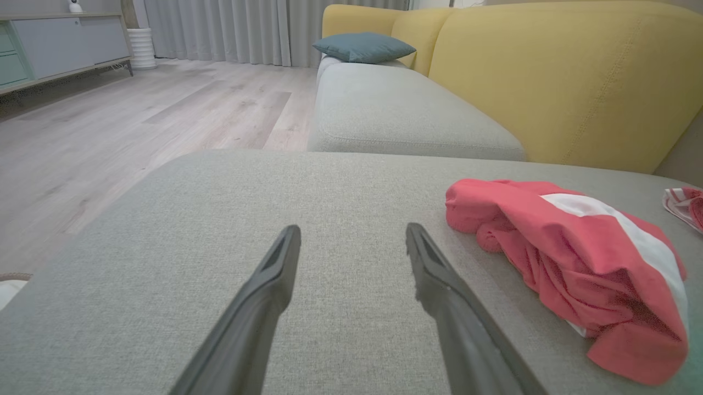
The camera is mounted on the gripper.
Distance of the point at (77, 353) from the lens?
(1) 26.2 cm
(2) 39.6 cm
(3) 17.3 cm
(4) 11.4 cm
(3)

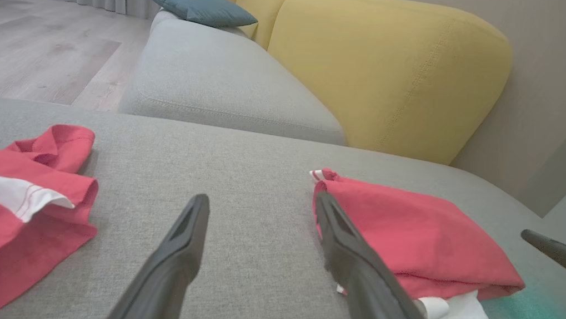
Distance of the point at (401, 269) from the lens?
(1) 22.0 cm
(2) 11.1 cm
(1)

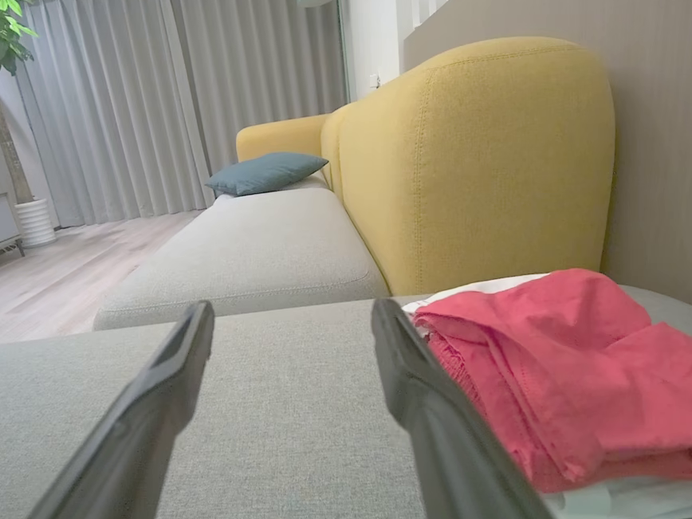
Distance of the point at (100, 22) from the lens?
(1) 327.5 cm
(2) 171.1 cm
(1)

